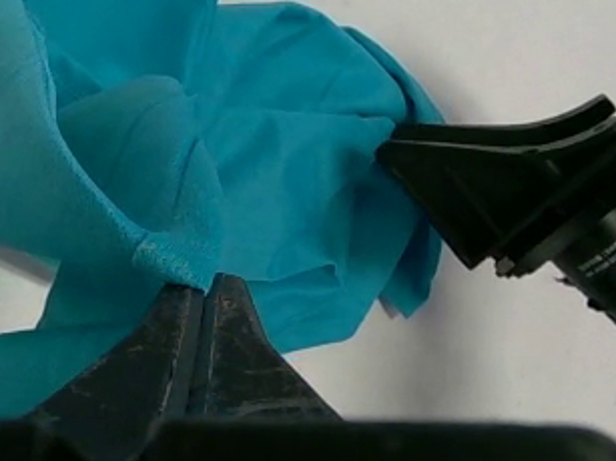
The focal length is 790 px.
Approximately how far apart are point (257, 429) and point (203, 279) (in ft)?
0.346

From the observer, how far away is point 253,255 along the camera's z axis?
43.4 centimetres

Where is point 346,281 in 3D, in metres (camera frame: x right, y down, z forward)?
(0.022, 0.031, 0.488)

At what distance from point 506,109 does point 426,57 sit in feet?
0.304

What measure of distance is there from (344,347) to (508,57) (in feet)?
0.822

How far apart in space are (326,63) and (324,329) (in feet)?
0.532

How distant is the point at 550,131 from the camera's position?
43.8 cm

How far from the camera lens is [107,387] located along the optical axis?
8.9 centimetres

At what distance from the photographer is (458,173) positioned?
1.393 ft

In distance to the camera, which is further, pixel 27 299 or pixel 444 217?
pixel 444 217

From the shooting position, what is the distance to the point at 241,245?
0.428 metres

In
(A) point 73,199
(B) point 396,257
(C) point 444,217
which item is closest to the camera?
(A) point 73,199

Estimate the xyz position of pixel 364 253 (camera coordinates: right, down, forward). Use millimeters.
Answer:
(34, 14, 496)

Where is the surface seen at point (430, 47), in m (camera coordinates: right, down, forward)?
(0.082, -0.125, 0.541)

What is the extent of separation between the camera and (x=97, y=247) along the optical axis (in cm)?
16.3

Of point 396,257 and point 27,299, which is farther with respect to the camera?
point 396,257

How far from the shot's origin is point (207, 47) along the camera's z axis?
15.26 inches

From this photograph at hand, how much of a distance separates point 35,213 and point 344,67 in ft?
0.954

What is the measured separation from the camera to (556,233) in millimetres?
408

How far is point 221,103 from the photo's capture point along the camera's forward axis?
16.01 inches

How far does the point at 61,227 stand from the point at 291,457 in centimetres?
15.3

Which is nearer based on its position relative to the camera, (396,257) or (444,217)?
(444,217)

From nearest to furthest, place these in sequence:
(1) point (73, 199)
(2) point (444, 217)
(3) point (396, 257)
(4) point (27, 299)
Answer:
1. (1) point (73, 199)
2. (4) point (27, 299)
3. (2) point (444, 217)
4. (3) point (396, 257)
